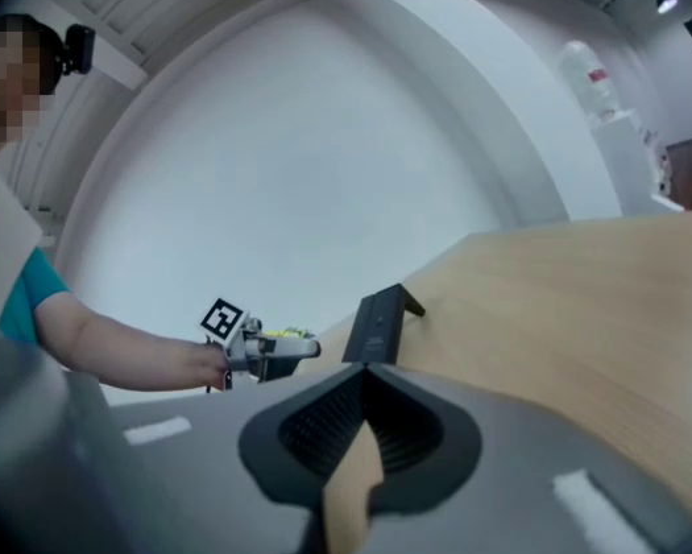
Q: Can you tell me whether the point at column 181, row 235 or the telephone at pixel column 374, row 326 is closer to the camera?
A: telephone at pixel column 374, row 326
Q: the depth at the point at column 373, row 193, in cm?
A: 73.4
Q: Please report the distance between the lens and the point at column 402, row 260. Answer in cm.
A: 76.8
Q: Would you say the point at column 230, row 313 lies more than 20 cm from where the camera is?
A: yep
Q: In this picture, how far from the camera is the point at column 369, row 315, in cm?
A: 37.9
